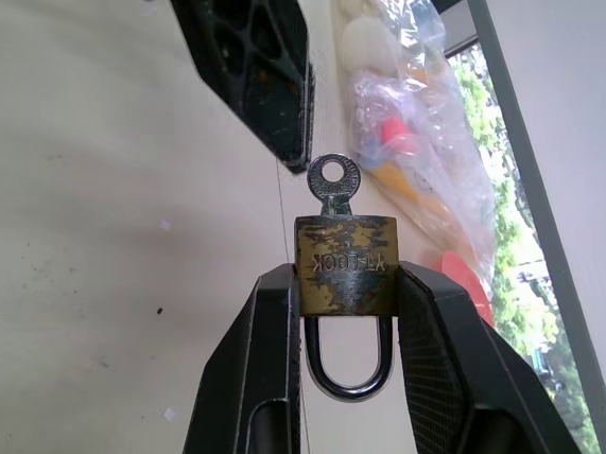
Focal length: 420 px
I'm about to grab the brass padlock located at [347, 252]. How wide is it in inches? 0.9 inches
